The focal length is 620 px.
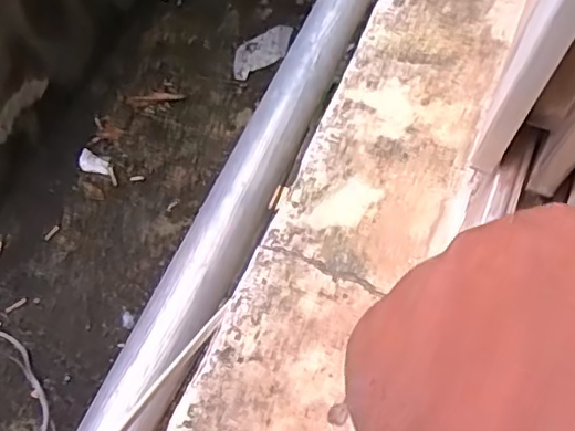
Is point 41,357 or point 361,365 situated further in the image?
point 41,357

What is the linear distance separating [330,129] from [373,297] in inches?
4.36

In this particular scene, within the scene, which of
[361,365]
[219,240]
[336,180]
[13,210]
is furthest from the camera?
[13,210]

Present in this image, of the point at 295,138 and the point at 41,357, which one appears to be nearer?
the point at 295,138

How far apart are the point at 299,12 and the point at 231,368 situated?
5.434 feet

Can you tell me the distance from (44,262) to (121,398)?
3.026 feet

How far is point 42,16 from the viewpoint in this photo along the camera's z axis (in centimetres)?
140.4

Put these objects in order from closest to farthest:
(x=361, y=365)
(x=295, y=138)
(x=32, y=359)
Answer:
(x=361, y=365), (x=295, y=138), (x=32, y=359)

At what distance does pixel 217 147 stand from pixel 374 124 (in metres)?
1.196

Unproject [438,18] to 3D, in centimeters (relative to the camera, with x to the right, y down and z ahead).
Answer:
(9.2, -12.1, 38.8)

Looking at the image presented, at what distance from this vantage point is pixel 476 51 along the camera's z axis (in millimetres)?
366

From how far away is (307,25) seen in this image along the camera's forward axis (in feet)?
2.477

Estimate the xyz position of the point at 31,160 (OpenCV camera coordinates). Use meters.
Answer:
(-0.577, -0.123, 1.394)

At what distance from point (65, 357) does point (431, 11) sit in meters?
1.082

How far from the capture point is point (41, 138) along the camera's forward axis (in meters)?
1.432

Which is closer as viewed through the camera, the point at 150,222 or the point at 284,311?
the point at 284,311

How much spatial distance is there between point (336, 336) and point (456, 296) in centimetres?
14.6

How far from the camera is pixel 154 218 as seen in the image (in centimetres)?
140.9

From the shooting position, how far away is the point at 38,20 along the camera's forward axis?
1390mm

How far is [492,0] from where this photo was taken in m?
0.386

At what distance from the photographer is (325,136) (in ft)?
1.166

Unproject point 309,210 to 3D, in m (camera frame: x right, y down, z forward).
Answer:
(0.011, -0.003, 0.327)

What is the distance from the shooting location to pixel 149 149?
1.505 m
